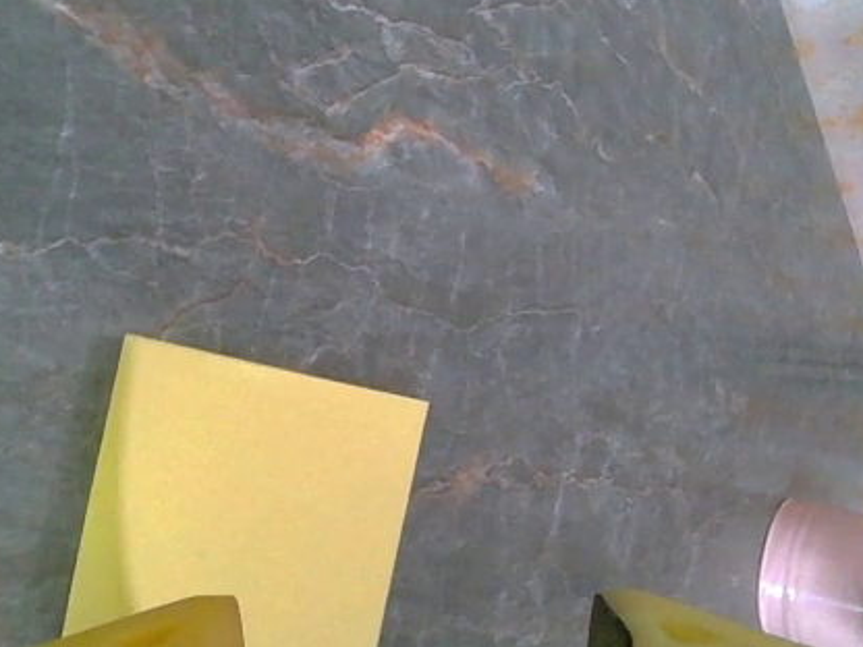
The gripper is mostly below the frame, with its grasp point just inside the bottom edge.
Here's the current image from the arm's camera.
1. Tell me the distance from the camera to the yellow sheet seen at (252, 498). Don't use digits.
one hundred ninety-six millimetres
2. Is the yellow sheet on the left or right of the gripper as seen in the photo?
left
